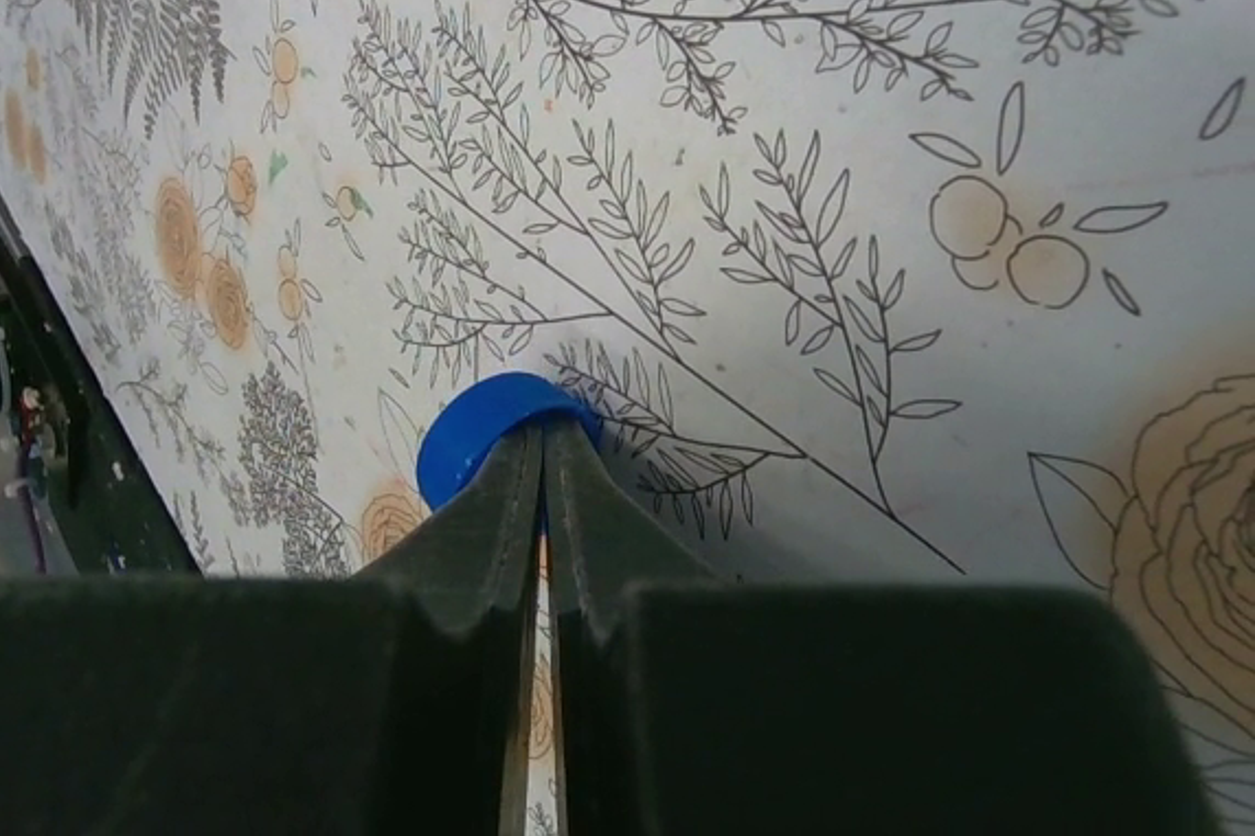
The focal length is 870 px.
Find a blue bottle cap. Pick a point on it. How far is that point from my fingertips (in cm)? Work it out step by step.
Where the fingertips would meet: pixel (545, 432), depth ≈ 14.9 cm
Blue bottle cap: pixel (496, 404), depth ≈ 14.0 cm
Forward = object depth - fingertip depth = 14.0 - 14.9 = -0.9 cm
Right of the fingertips ≈ -0.8 cm
Down from the fingertips ≈ -0.6 cm
Distance = √(forward² + right² + down²) = √((-0.9)² + (-0.8)² + (-0.6)²) = 1.3 cm
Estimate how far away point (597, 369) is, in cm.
14.8
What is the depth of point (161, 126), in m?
0.280
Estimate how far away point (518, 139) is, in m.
0.154
